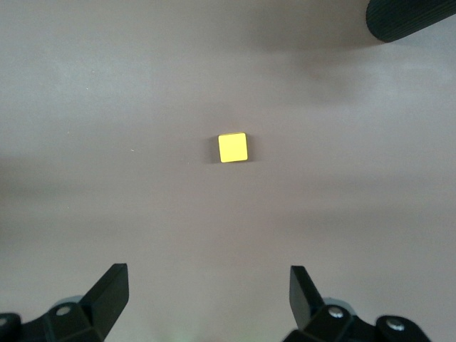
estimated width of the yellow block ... 5.0 centimetres
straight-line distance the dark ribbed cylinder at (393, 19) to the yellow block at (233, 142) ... 32.6 centimetres
